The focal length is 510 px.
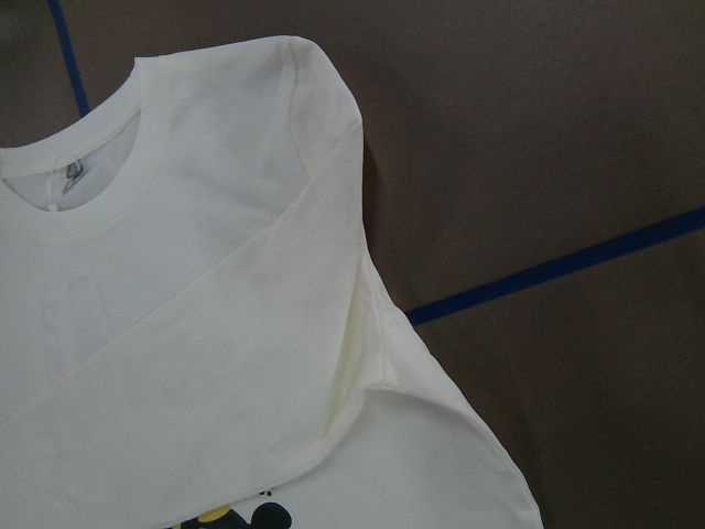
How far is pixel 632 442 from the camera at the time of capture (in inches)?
10.35

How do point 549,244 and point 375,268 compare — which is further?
point 375,268

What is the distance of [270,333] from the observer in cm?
32.7

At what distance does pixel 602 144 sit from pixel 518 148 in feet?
0.14

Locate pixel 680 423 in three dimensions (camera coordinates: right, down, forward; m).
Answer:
(0.164, 0.081, 0.256)

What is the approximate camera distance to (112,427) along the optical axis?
377 millimetres

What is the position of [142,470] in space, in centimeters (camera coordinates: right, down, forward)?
(-15.2, 14.9, 36.6)

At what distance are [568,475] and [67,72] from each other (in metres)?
0.45

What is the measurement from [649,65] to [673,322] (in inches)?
5.21

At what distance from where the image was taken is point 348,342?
0.30 metres

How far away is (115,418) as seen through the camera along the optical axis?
14.80 inches

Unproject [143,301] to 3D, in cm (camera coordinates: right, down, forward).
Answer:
(-15.3, 2.8, 37.0)

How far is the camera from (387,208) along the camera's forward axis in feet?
1.02

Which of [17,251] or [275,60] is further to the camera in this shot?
[17,251]

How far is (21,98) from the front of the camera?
418mm

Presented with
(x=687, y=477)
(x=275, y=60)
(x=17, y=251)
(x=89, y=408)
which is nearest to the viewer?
(x=687, y=477)

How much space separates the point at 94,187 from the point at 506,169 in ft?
0.99

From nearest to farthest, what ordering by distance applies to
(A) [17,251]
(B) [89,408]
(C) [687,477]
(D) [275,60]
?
(C) [687,477]
(D) [275,60]
(B) [89,408]
(A) [17,251]

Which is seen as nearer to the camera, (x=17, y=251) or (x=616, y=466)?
(x=616, y=466)

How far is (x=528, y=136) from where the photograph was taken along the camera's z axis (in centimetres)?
28.2

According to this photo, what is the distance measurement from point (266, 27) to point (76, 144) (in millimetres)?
179

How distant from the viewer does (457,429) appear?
0.29 metres

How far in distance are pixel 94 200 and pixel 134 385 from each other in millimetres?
144
